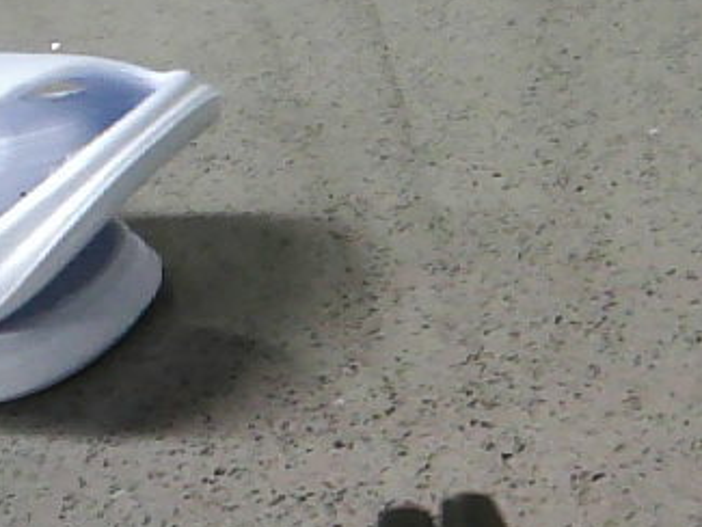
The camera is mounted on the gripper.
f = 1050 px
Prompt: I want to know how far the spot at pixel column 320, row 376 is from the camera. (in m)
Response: 0.292 m

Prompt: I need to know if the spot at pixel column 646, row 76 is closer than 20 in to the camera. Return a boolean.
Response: True

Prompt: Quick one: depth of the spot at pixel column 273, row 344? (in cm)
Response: 31.1 cm

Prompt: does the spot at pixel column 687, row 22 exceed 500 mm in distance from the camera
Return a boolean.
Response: False

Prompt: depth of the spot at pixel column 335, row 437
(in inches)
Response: 10.6 in

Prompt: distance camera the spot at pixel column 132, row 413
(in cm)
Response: 30.5 cm

